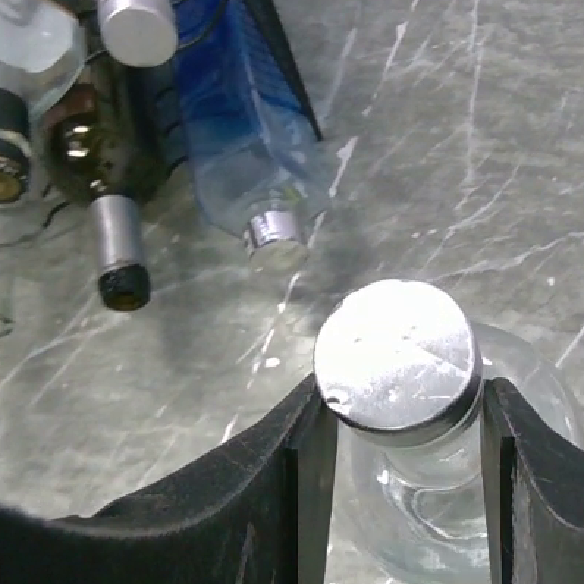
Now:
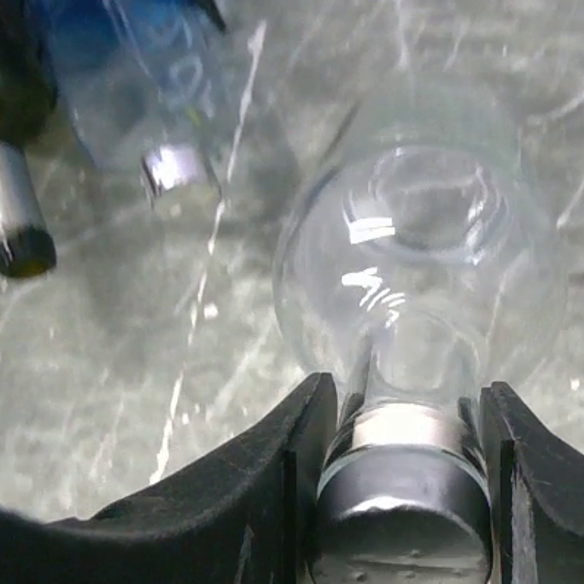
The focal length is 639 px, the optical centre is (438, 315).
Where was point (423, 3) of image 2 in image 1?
[489, 138]
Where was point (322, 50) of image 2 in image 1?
[401, 163]
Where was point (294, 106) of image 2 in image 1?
[371, 203]
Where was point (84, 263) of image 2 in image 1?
[162, 310]
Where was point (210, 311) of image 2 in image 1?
[271, 363]
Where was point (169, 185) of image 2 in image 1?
[271, 239]
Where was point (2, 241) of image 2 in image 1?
[111, 270]
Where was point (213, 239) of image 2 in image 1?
[284, 302]
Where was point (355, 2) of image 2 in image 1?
[434, 131]
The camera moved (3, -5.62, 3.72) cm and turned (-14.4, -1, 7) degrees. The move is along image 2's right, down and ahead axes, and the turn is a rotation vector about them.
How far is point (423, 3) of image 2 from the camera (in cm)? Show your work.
Match in image 1: (489, 138)
Lens distortion: small
Corrected for the turn = (489, 138) rotated by (14.4, 1, -7) degrees = (472, -59)
Disparity in y = -59 − 3 = -62 px
Pixels from centre = -59 − 315 = -374 px
Depth = (focal length × move down − pixels from centre × move ahead) ÷ disparity = (639 × (-5.62) − (-374) × 3.72) ÷ (-62) = (-3591.18 − (-1391.28)) ÷ (-62) = -2199.9 ÷ (-62) = 35.5 cm
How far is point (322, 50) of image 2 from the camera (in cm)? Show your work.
Match in image 1: (401, 163)
Lens distortion: small
Corrected for the turn = (401, 163) rotated by (14.4, 1, -7) degrees = (379, -15)
Disparity in y = -15 − 50 = -65 px
Pixels from centre = -15 − 315 = -330 px
Depth = (focal length × move down − pixels from centre × move ahead) ÷ disparity = (639 × (-5.62) − (-330) × 3.72) ÷ (-65) = (-3591.18 − (-1227.6)) ÷ (-65) = -2363.58 ÷ (-65) = 36.4 cm
